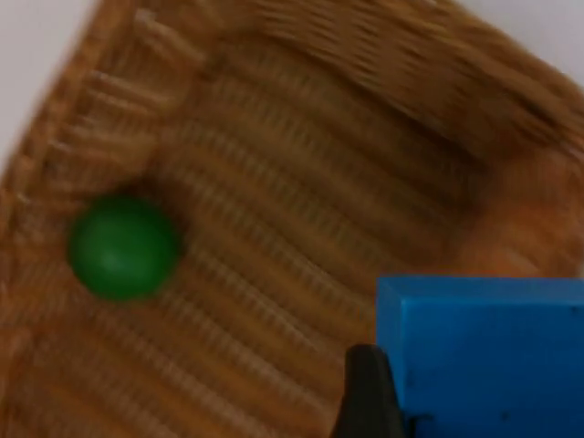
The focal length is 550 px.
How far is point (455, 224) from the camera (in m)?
0.238
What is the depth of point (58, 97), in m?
0.201
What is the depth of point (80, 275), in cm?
22.0
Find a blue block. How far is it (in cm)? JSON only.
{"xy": [484, 356], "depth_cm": 10.2}
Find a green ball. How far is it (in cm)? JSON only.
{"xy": [123, 248], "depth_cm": 21.3}
